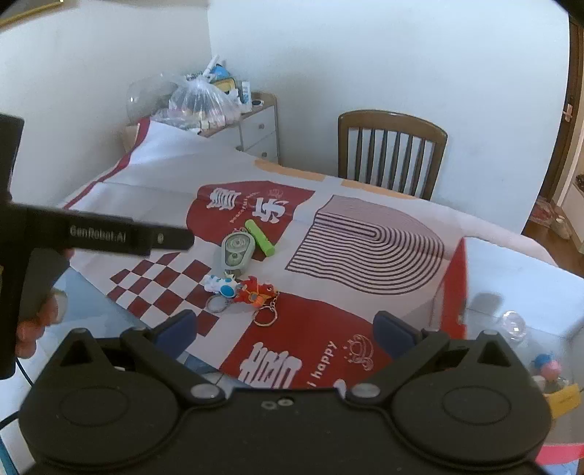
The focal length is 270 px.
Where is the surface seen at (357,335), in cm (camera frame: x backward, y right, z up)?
(-30.0, 8.4, -9.9)

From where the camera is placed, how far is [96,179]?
2.295ft

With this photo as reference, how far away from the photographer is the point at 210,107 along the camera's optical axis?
0.834 m

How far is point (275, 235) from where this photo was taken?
442 millimetres

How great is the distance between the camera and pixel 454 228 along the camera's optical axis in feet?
1.418

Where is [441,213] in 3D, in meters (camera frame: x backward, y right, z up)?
(-0.468, 0.303, 0.071)

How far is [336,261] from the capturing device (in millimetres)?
389

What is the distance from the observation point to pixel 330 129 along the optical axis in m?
1.135

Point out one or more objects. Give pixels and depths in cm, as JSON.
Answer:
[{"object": "box", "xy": [456, 285], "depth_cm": 23.6}]

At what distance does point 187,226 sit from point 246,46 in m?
1.056

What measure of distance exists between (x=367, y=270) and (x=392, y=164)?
2.954ft

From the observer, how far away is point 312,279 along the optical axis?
1.206 ft

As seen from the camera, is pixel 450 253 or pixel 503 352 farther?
pixel 450 253

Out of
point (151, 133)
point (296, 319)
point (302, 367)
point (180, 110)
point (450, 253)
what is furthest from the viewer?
point (180, 110)

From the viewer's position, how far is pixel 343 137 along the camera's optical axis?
1.046m

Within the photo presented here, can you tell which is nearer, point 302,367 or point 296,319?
point 302,367

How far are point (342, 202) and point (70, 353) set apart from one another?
0.488 metres

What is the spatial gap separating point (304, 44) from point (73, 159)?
3.310ft
